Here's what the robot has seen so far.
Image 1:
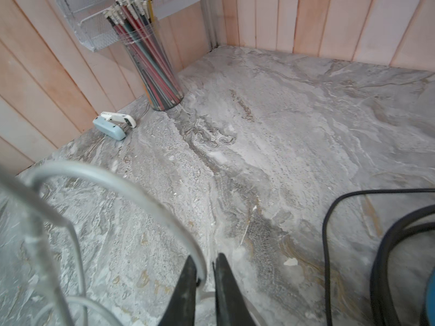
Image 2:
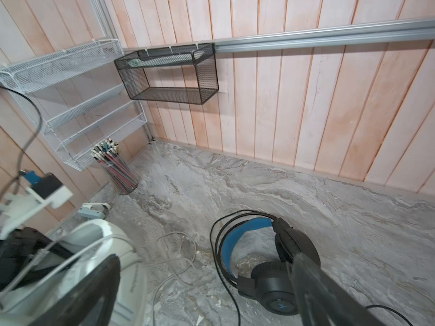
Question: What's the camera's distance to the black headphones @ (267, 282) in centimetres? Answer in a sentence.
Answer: The black headphones @ (267, 282) appears at a camera distance of 34.1cm.

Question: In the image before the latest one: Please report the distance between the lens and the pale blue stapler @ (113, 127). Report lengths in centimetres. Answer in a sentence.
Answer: The distance between the lens and the pale blue stapler @ (113, 127) is 35.4cm.

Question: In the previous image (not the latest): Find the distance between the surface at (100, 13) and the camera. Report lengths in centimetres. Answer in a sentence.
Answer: The distance from the camera to the surface at (100, 13) is 31.5cm.

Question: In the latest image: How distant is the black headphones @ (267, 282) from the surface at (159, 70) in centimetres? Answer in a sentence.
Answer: The vector from the surface at (159, 70) to the black headphones @ (267, 282) has a length of 74.2cm.

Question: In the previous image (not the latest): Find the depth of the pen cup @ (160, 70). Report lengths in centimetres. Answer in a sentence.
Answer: The pen cup @ (160, 70) lies at roughly 36.0cm from the camera.

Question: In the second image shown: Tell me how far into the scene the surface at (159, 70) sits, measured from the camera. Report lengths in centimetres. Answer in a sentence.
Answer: Seen from the camera, the surface at (159, 70) lies at a depth of 71.4cm.

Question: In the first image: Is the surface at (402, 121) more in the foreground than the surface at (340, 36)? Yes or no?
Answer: yes

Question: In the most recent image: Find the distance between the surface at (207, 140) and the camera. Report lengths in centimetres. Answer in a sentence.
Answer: The surface at (207, 140) has a depth from the camera of 81.6cm.

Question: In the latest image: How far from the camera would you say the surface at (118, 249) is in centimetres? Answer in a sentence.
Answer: The depth of the surface at (118, 249) is 22.6cm.

